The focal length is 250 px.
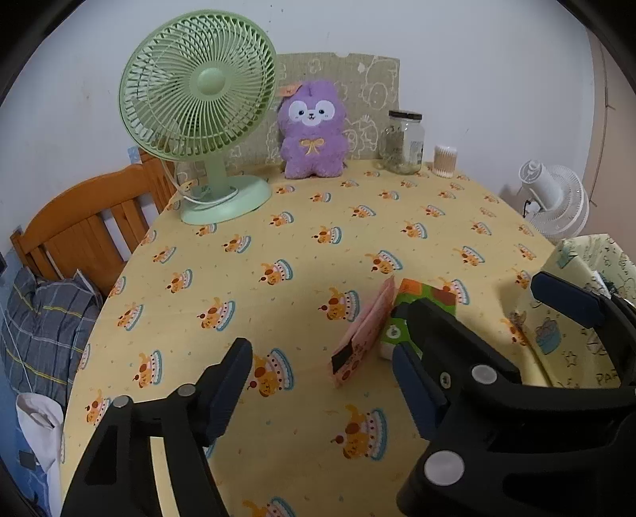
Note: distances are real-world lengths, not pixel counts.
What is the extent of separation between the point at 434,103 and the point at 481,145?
0.21 metres

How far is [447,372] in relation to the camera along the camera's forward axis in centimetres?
6.0

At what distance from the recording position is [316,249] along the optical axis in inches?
11.19

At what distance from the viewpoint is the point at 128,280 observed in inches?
10.19

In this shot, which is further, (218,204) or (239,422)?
(218,204)

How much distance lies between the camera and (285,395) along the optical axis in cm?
16.0

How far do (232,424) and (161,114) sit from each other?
31.4 cm

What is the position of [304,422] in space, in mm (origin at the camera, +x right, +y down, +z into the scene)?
(-11, 97, 144)

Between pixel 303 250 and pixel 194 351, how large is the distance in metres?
0.16

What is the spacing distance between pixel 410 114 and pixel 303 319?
17.61 inches

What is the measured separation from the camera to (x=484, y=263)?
0.831ft

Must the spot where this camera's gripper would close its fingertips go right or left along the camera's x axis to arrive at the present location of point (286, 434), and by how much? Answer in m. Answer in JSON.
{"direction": "left", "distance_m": 0.023}

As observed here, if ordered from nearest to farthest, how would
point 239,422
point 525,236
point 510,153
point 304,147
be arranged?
1. point 239,422
2. point 525,236
3. point 304,147
4. point 510,153

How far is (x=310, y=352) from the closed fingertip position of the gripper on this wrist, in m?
0.06

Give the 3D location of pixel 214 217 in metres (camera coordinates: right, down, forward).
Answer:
(-0.166, -0.095, 0.350)

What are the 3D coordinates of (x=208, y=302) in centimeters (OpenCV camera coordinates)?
(-11.4, 2.5, 22.8)

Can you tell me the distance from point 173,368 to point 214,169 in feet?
1.04

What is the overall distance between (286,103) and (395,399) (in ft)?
1.71

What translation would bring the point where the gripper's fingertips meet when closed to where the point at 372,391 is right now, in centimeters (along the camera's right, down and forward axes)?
(3.7, 4.6, 2.8)

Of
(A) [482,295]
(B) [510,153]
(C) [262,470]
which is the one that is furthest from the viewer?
(B) [510,153]

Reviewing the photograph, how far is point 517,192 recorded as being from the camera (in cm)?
65.2

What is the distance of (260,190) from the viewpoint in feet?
1.30

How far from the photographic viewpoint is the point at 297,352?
186 mm

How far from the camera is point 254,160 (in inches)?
20.38

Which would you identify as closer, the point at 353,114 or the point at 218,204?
the point at 218,204

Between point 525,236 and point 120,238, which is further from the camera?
point 120,238

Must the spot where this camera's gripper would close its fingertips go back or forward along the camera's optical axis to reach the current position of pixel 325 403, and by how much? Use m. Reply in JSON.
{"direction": "forward", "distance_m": 0.024}
